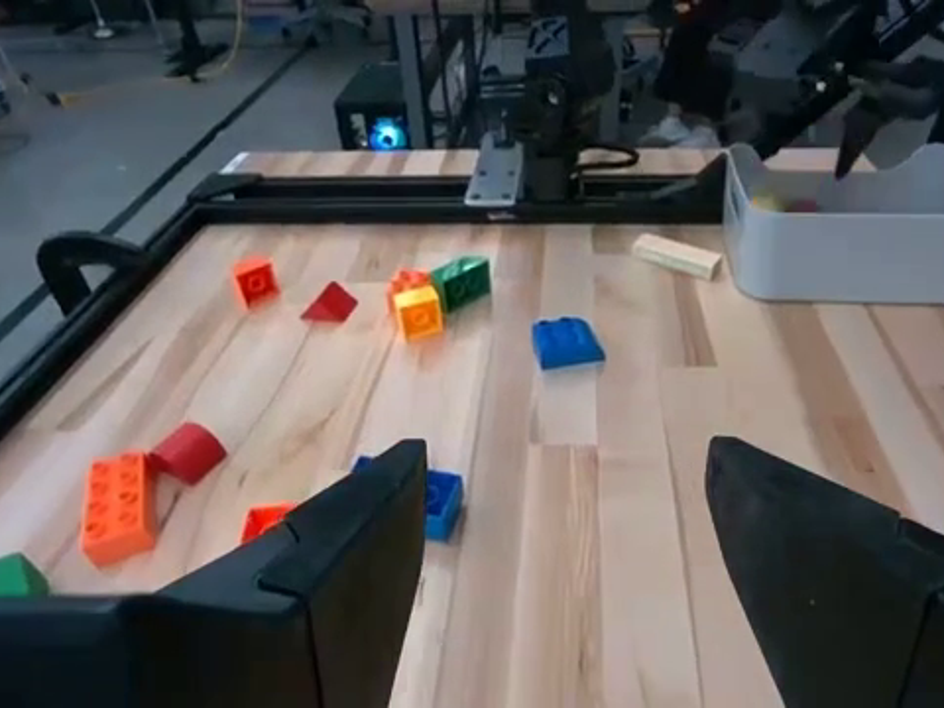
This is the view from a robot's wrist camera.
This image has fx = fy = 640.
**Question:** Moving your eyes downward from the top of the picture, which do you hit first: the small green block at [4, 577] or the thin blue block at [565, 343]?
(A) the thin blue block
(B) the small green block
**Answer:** (A)

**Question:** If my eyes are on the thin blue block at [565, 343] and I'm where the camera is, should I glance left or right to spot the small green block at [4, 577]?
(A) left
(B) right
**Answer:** (A)

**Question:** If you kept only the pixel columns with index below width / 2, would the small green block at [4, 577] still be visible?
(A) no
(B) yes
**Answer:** (B)

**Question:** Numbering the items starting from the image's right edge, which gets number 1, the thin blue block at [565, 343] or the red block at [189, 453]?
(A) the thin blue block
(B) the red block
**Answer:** (A)

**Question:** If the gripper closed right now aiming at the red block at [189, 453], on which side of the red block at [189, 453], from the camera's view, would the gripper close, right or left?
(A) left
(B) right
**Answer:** (B)

